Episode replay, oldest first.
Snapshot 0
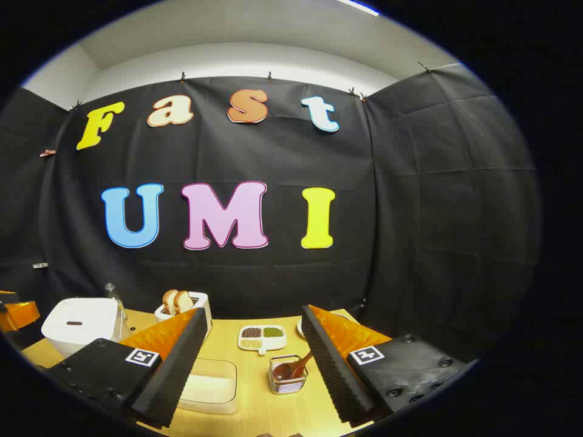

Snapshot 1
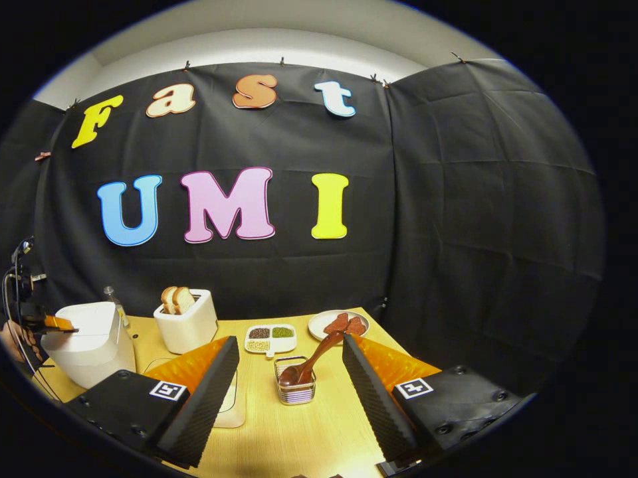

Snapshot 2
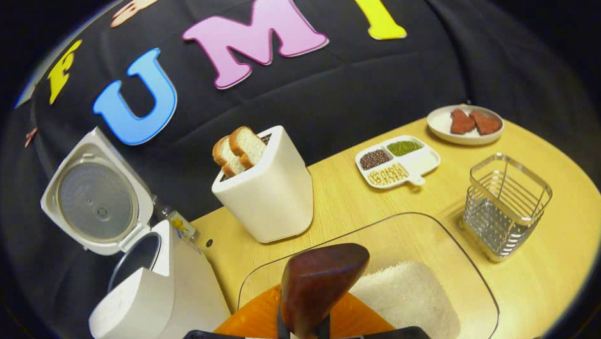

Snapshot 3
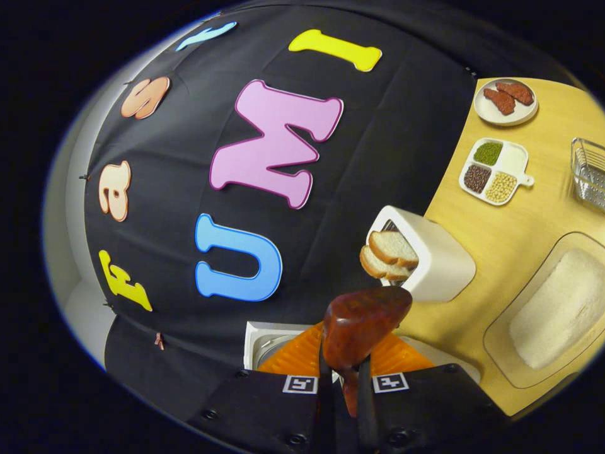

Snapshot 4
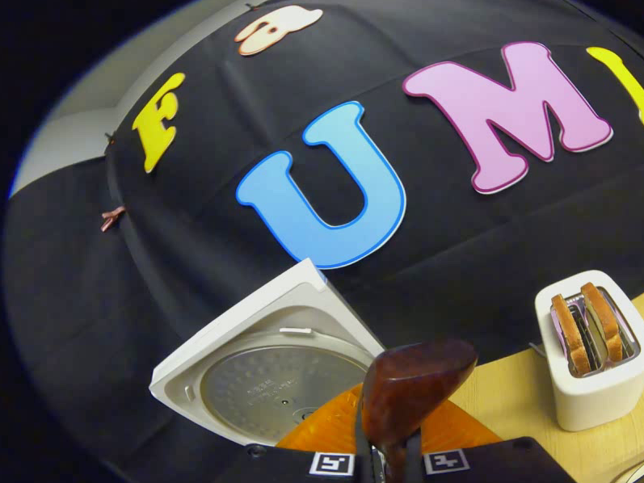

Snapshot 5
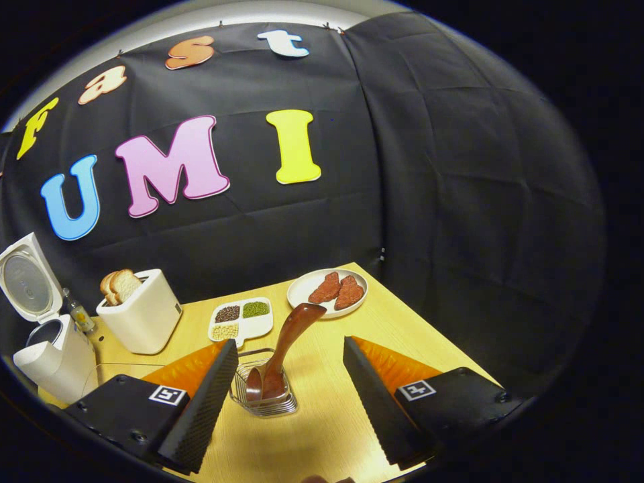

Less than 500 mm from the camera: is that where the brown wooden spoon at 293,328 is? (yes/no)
yes
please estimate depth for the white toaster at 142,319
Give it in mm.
300 mm
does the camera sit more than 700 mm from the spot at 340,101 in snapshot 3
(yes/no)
no
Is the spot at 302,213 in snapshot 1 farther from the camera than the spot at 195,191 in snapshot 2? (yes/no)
yes
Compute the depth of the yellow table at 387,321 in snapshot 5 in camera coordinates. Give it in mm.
401 mm
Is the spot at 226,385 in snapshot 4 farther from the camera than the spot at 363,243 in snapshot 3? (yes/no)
no
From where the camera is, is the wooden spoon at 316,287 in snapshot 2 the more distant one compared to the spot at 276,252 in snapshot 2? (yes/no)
no
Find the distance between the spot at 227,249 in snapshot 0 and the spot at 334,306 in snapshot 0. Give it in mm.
638 mm
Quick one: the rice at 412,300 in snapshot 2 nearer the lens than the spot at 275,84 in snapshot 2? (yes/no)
yes
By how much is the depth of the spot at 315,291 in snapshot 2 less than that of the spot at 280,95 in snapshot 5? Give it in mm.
521 mm
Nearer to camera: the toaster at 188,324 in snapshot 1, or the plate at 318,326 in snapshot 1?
the toaster
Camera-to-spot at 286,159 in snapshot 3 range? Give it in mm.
506 mm
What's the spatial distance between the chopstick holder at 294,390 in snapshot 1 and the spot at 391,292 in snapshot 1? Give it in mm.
839 mm
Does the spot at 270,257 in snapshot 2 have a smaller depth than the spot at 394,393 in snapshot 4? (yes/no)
no
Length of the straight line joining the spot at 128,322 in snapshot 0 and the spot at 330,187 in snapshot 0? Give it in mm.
1130 mm
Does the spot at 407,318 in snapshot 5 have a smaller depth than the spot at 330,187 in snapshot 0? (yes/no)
yes
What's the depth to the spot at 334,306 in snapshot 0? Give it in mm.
904 mm
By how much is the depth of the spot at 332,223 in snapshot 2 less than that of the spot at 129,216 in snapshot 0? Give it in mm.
260 mm
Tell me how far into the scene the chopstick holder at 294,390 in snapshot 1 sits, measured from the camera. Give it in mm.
302 mm
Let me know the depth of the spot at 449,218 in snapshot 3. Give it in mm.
390 mm
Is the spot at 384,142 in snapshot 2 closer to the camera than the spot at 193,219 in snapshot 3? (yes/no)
yes
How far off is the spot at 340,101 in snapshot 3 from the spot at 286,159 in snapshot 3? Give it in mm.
236 mm
